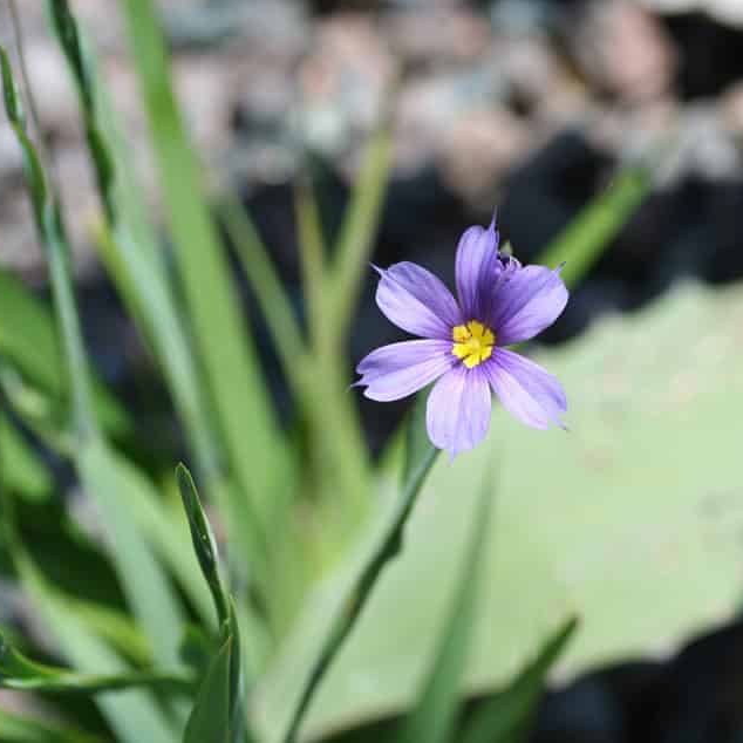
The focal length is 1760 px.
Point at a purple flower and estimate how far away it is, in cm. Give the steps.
Position in the image: (468, 342)
Edges: (435, 443), (496, 223)
Apparent size = sqrt((496 - 435)**2 + (443 - 223)**2) = 228 px
Real size ~ 2.0 cm
Distance = focal length * real size / apparent size = 1760 * 2.0 / 228 = 15.4 cm
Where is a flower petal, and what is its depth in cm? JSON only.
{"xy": [476, 270], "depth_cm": 15.3}
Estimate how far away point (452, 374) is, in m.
0.153
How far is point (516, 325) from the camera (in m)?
0.154
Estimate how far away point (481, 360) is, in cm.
15.4
